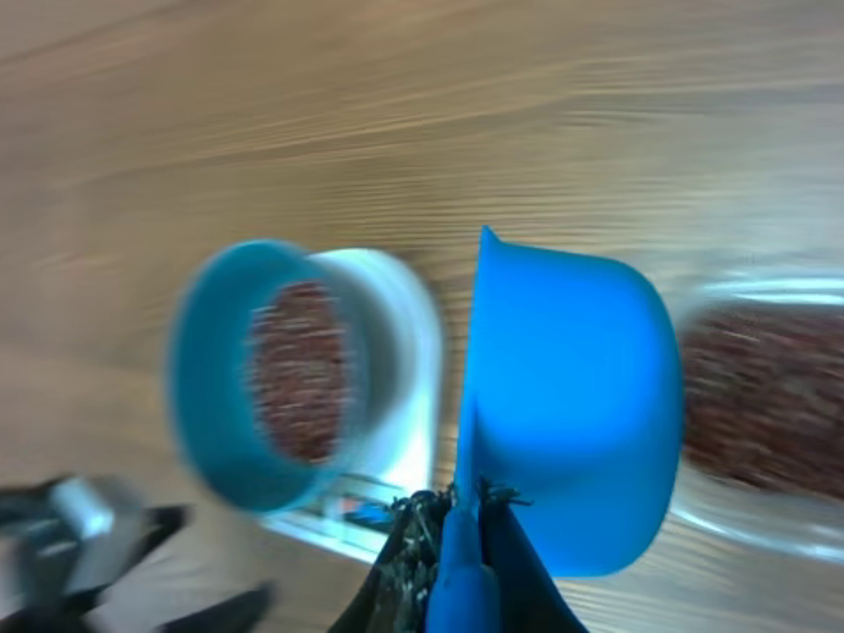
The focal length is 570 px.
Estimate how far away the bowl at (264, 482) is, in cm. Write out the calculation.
Physical size ≈ 16.9 cm
Edge pixels: (268, 240), (268, 512)
Apparent size = 512 - 240 = 272 px
Depth = focal length · physical size / apparent size = 570 · 16.9 / 272 = 35.4 cm
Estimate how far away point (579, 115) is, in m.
0.37
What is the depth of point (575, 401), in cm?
11.2
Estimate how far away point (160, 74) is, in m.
0.58
